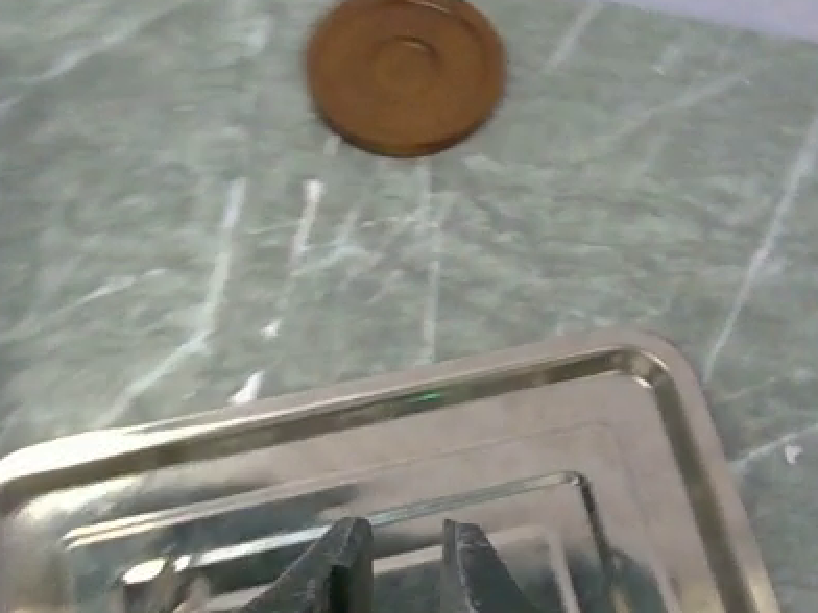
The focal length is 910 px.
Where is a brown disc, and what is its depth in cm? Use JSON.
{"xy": [407, 48], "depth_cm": 50.0}
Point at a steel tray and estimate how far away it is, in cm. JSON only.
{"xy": [543, 440], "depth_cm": 43.2}
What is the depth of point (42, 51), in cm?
50.4
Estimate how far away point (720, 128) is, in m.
0.497
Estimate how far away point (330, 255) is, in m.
0.464
